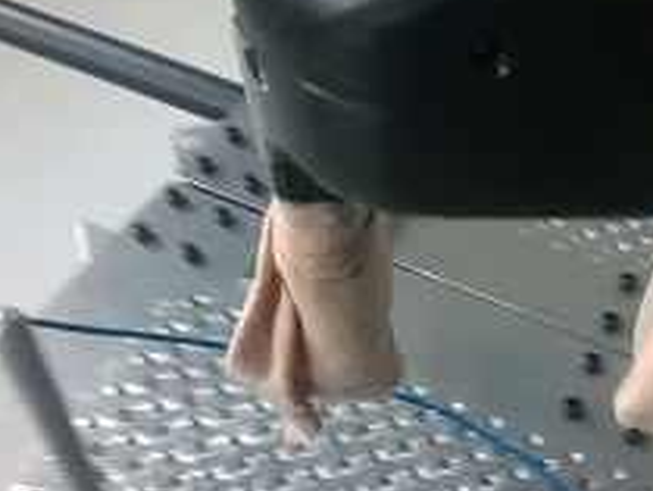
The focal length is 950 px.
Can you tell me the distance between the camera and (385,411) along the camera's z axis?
43.8cm

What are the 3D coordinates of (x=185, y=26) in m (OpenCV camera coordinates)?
(-0.250, -0.397, 1.825)

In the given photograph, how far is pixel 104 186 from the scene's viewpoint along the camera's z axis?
1.53 m

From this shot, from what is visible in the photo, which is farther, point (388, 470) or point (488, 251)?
point (488, 251)

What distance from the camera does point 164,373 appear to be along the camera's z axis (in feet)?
1.50

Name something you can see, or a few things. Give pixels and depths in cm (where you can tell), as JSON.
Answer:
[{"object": "cable", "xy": [545, 476]}, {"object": "post", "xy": [73, 451], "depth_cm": 32.8}]

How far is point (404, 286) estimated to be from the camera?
492 mm

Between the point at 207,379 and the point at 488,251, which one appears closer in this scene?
the point at 207,379

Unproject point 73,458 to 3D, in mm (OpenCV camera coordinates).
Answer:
(-84, 71, 330)

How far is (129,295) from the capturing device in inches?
19.41

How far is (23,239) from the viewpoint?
57.30 inches

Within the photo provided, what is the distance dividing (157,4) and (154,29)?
81 mm

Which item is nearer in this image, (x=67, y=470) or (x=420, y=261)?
(x=67, y=470)

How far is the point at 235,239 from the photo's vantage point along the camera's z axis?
517 millimetres

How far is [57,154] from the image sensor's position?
5.181ft

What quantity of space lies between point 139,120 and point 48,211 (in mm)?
235

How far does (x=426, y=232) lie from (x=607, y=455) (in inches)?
6.35

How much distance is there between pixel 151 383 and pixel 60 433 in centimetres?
13.7
